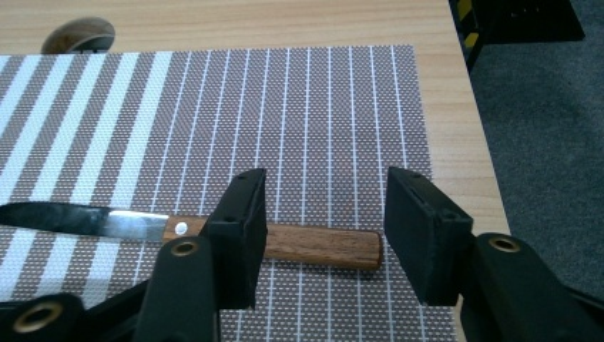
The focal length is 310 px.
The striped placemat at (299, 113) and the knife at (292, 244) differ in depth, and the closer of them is the knife.
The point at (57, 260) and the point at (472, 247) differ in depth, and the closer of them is the point at (472, 247).
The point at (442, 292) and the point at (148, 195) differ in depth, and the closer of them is the point at (442, 292).
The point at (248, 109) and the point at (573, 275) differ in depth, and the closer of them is the point at (248, 109).
